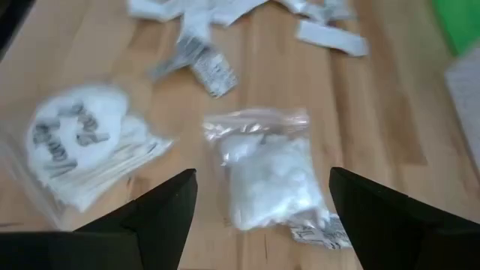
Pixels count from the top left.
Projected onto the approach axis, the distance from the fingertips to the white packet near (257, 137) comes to 99 millimetres.
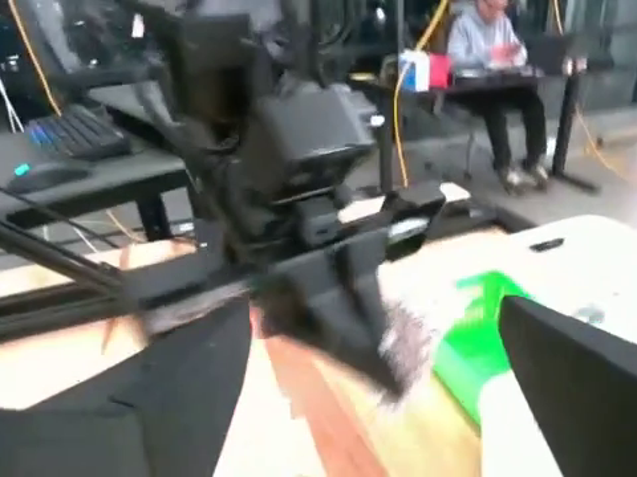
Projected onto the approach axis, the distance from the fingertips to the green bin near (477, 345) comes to 265 millimetres.
